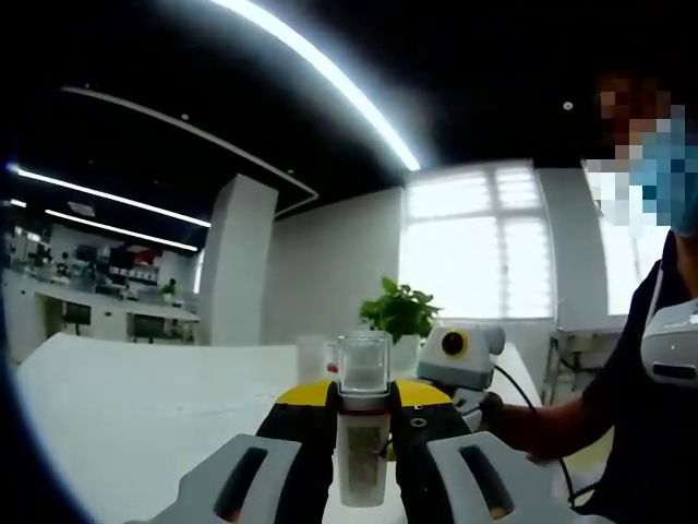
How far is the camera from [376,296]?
278.2 centimetres

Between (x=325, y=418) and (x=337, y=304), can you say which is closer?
(x=325, y=418)

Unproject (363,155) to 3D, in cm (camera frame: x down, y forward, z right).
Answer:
(-148.6, 258.7, 4.9)

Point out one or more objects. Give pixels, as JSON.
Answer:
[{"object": "clear-capped vial", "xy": [362, 437]}]

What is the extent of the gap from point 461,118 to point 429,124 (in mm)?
386

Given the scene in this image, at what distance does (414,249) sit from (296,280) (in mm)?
1942

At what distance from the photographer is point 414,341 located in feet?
3.150

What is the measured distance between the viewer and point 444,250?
2448mm

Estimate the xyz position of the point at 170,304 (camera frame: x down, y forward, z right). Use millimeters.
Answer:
(566, 3514, -3838)

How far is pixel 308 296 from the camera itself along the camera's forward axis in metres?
3.380

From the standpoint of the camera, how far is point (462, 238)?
235.1 cm

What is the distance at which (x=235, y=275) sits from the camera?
8.266 feet

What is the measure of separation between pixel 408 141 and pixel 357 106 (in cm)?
106.0

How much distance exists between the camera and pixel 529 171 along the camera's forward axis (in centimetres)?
195.3

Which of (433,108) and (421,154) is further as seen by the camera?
(421,154)

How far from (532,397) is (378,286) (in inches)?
94.32

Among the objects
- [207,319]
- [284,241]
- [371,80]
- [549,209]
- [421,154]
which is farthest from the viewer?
[284,241]

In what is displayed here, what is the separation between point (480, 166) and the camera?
2.313 meters
